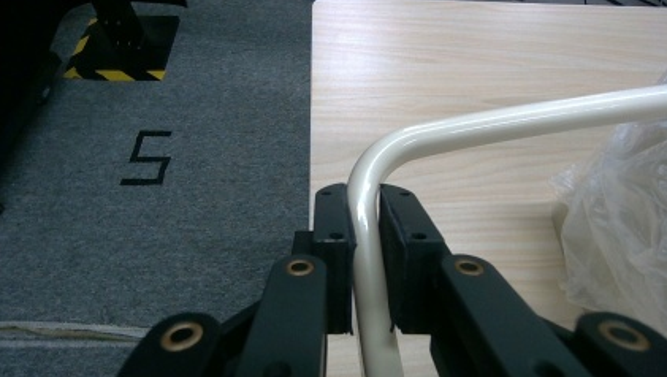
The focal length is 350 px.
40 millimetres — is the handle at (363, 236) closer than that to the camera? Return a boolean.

False

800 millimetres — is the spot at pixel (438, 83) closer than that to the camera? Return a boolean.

True

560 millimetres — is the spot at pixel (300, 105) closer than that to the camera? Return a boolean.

False

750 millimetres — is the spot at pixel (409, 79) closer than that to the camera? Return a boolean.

True

